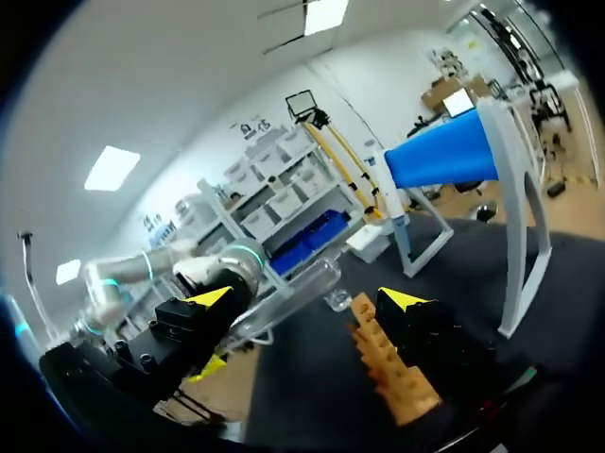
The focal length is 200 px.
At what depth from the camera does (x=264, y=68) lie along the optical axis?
1.94 m

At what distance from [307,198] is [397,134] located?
5.521ft

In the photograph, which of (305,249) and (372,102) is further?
(372,102)

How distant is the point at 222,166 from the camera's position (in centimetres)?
232.1

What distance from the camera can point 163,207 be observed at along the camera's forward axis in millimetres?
2304

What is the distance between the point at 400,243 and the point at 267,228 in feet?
5.46

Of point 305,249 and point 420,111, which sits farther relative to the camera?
point 420,111

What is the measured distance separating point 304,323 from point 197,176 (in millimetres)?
2454

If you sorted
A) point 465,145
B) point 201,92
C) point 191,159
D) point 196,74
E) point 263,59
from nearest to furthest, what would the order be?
point 465,145, point 196,74, point 201,92, point 263,59, point 191,159

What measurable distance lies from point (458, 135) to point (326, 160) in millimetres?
2143

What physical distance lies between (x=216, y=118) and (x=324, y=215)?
195.2 cm

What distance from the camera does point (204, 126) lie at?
225.7 centimetres

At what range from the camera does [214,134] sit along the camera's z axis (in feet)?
7.47

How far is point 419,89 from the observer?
2374mm

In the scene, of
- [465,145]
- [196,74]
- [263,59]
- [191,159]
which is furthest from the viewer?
[191,159]

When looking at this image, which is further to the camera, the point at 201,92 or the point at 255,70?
the point at 255,70

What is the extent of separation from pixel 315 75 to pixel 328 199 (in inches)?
71.03

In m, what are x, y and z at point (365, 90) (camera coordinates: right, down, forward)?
(0.851, -1.883, 2.344)

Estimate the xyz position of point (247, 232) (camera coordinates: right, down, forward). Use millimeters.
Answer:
(-602, 124, 1970)

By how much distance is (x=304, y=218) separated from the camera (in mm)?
2452

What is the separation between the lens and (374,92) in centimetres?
235.4

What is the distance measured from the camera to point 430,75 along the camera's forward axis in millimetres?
2358

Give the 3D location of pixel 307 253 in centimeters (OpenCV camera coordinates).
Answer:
(1.3, 32.1, 192.8)
